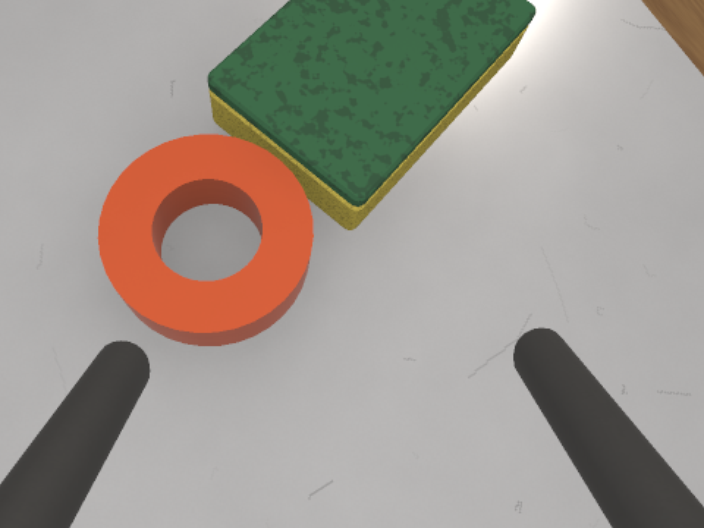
[INFO] depth to the sponge at (x=361, y=87): 0.21 m
[INFO] measured distance the spot at pixel (x=151, y=91) to the spot at pixel (x=320, y=195): 0.07 m
[INFO] camera-to-spot at pixel (x=401, y=327) distance: 0.22 m
[INFO] the spot at pixel (x=151, y=91)-the spot at pixel (x=255, y=480) closer to camera: the spot at pixel (x=255, y=480)
[INFO] farthest of the spot at pixel (x=651, y=346) and the spot at pixel (x=574, y=5): the spot at pixel (x=574, y=5)
